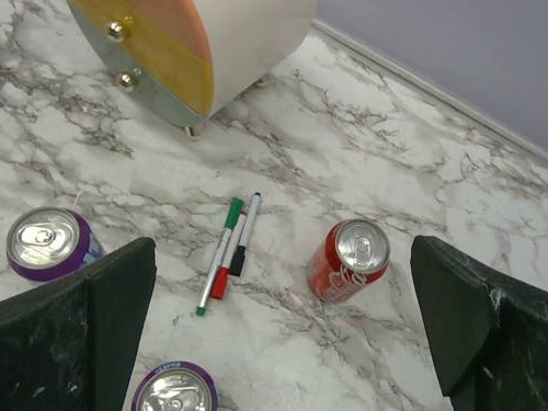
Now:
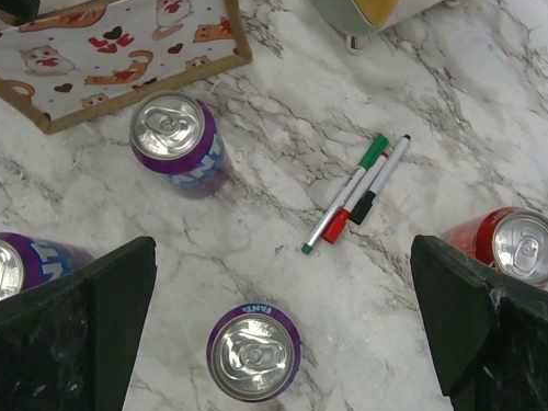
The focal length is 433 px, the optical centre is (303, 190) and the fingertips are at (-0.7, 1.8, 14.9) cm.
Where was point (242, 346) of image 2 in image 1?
[163, 401]
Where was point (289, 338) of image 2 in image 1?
[204, 381]
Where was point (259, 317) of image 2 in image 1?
[171, 372]
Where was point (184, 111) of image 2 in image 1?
[58, 221]
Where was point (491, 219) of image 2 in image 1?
[331, 234]
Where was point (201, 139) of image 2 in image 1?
[78, 242]
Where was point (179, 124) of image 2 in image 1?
[55, 233]
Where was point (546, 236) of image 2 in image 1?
[372, 232]
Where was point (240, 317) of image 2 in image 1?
[154, 377]
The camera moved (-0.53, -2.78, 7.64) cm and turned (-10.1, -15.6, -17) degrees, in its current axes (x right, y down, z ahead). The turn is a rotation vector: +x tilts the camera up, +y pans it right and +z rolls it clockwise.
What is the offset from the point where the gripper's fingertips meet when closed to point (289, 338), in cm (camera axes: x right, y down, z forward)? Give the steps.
Match in image 1: (204, 381)
Lens distortion: small
Without the rotation = (204, 381) rotated by (10.1, 15.6, 17) degrees = (288, 274)
Disparity in y = 274 - 338 = -64 px
Pixels from centre = 274 - 190 = 84 px
Depth = (focal length · move down - pixels from centre · move ahead) / disparity = (433 · (-2.78) - 84 · 7.64) / (-64) = (-1203.74 - 641.76) / (-64) = -1845.5 / (-64) = 28.8 cm
Right of the camera = (x - centre x) · depth / focal length = (289 - 303) · 28.8 / 433 = -0.9 cm
Down from the camera = (y - centre y) · depth / focal length = (338 - 190) · 28.8 / 433 = 9.8 cm
From the fingertips = (right, down, depth) - fingertips = (-0.9, 9.8, 28.8) - (-0.7, 1.8, 14.9) = (-0.2, 8.0, 13.9) cm
Between the fingers? no
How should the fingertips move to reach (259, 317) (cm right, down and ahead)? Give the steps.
Match in image 1: (171, 372)
Lens distortion: small
Without the rotation = (171, 372) rotated by (10.1, 15.6, 17) degrees = (263, 256)
Disparity in y = 256 - 317 = -61 px
Pixels from centre = 256 - 190 = 66 px
Depth = (focal length · move down - pixels from centre · move ahead) / disparity = (433 · (-2.78) - 66 · 7.64) / (-61) = (-1203.74 - 504.24) / (-61) = -1707.98 / (-61) = 28.0 cm
Right of the camera = (x - centre x) · depth / focal length = (259 - 303) · 28.0 / 433 = -2.8 cm
Down from the camera = (y - centre y) · depth / focal length = (317 - 190) · 28.0 / 433 = 8.2 cm
From the fingertips = (right, down, depth) - fingertips = (-2.8, 8.2, 28.0) - (-0.7, 1.8, 14.9) = (-2.1, 6.4, 13.1) cm
Between the fingers? no
